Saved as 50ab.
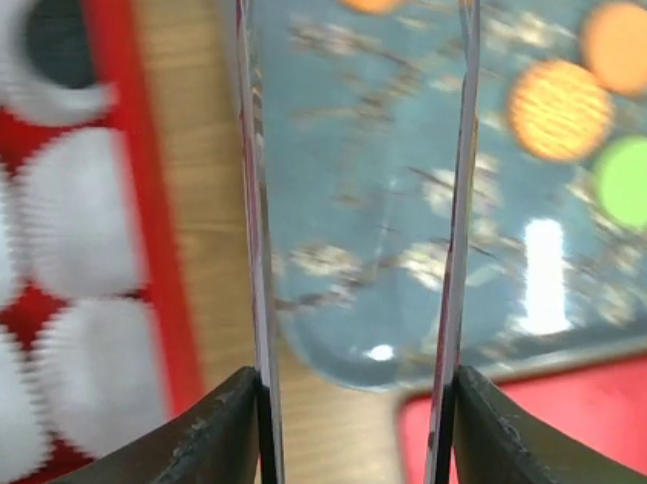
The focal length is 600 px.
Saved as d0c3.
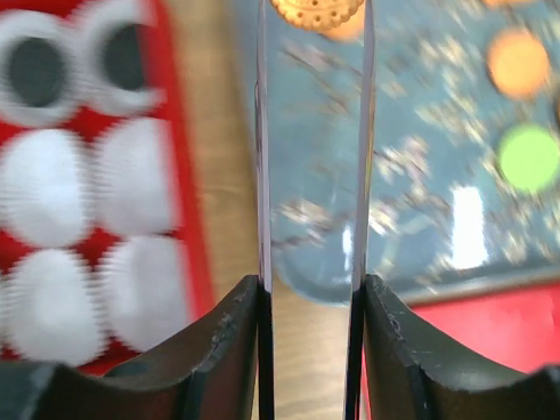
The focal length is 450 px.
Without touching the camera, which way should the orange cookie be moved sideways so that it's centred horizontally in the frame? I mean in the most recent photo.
left
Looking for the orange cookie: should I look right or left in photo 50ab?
right
